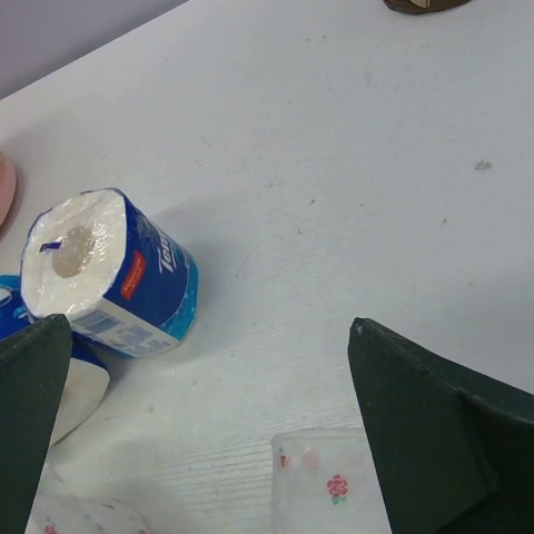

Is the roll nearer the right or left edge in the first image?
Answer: left
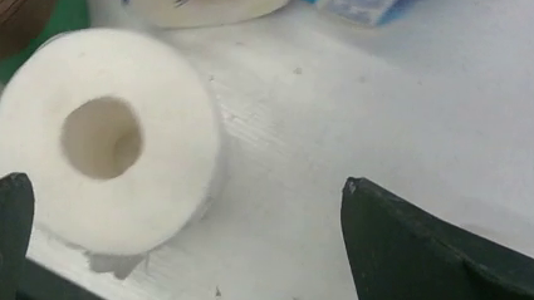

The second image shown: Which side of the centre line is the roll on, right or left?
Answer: left
